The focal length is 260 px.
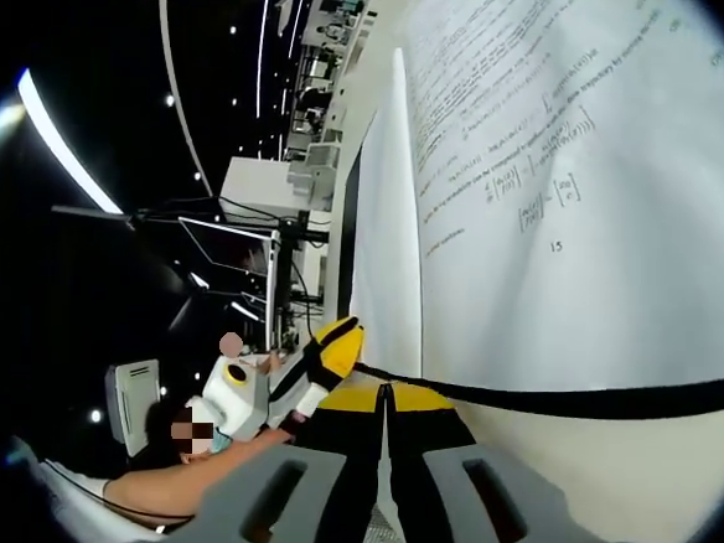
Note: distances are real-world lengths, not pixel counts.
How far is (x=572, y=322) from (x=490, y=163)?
0.194 feet

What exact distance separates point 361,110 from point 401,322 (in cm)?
46.8

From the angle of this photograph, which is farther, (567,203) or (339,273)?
(339,273)

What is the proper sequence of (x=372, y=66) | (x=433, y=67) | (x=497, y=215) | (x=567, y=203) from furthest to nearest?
1. (x=372, y=66)
2. (x=433, y=67)
3. (x=497, y=215)
4. (x=567, y=203)

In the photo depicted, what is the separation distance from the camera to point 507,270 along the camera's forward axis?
0.218ft

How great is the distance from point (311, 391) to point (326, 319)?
1.047ft

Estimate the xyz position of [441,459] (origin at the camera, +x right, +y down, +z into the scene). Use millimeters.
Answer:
(20, 48, 52)

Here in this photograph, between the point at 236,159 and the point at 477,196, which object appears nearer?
the point at 477,196

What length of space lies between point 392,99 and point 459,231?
0.597 feet

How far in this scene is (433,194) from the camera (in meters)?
0.117

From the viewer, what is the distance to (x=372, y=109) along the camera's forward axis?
34.5 centimetres

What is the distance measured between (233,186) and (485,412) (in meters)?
4.962

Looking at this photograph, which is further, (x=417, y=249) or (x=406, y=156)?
(x=406, y=156)

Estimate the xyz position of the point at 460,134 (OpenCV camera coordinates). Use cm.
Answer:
(4.1, -5.9, 9.5)

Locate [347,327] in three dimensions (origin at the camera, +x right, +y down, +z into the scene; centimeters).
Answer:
(-1.5, 5.9, 26.9)

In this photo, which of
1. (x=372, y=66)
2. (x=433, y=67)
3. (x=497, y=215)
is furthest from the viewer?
(x=372, y=66)

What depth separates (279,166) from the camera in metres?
4.259

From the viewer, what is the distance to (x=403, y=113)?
0.554ft

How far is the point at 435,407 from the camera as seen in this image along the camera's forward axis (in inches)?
3.33

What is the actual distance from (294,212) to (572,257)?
4504 mm

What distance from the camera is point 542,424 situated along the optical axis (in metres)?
0.054

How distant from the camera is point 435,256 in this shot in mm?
111

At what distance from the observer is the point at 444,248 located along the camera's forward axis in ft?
0.339
